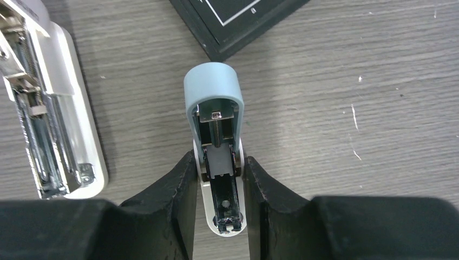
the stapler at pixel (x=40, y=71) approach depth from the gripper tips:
0.6 inches
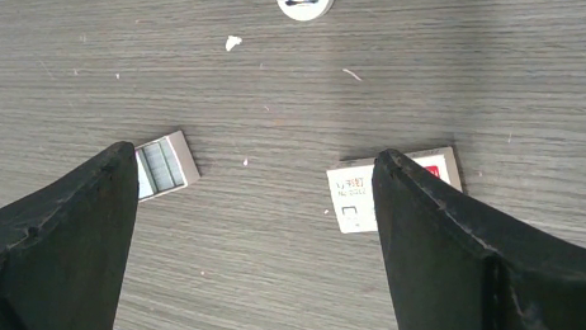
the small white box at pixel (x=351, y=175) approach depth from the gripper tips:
1.9 inches
